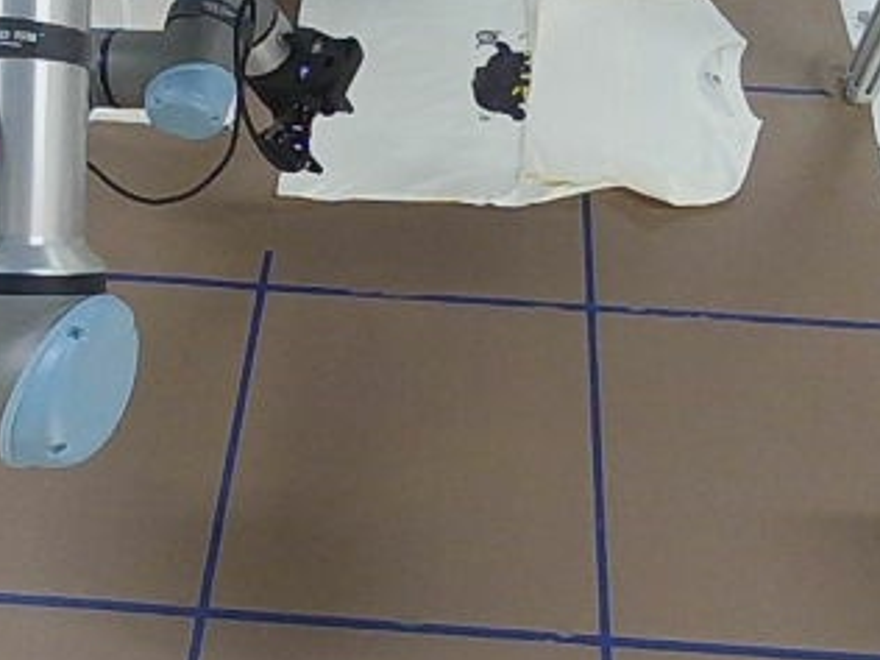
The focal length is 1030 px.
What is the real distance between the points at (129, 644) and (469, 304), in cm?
53.6
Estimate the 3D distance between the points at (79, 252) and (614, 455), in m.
0.658
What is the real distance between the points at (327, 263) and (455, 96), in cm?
34.4
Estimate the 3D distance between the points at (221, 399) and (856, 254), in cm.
79.9
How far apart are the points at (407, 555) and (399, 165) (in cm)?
54.3
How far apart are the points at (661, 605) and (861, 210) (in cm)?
61.9
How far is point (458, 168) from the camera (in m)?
1.359
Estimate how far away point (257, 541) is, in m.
1.065
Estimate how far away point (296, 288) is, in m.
1.256
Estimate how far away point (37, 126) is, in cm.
64.8
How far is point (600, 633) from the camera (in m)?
1.008
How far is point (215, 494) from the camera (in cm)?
109.4
